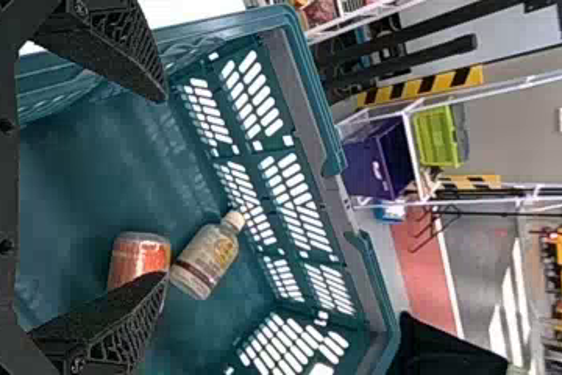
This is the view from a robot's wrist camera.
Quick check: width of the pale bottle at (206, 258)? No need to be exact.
7 cm
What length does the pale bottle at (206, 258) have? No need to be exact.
14 cm
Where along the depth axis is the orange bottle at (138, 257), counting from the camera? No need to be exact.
39 cm
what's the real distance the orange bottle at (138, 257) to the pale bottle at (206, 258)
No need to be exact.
9 cm
